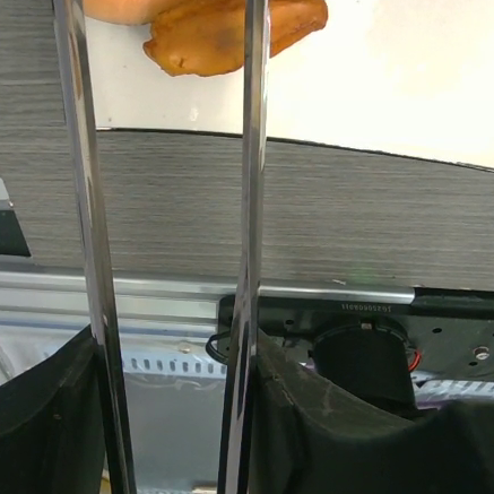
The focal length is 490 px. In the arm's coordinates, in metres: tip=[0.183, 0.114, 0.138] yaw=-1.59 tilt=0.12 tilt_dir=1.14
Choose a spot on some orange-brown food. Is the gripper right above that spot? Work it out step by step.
Orange-brown food: pixel (197, 43)
Where the gripper would land: (201, 130)
Error right in the image ≈ -0.002 m
Error up in the image ≈ 0.045 m
Image right, in the arm's axes = (cos(yaw), sin(yaw)) = (cos(-1.59), sin(-1.59)) = (-0.019, -1.000)
Image up, in the arm's axes = (-sin(yaw), cos(yaw)) = (1.000, -0.019)
Move = error right · image right + error up · image up = -0.002 · (-0.019, -1.000) + 0.045 · (1.000, -0.019) = (0.045, 0.001) m
Goal = tip + move = (0.183, 0.114) + (0.045, 0.001) = (0.228, 0.115) m
Length of the move = √(0.045² + 0.001²) = 0.045 m
Lined up (within 0.02 m)? 0.045 ≥ 0.02, so no
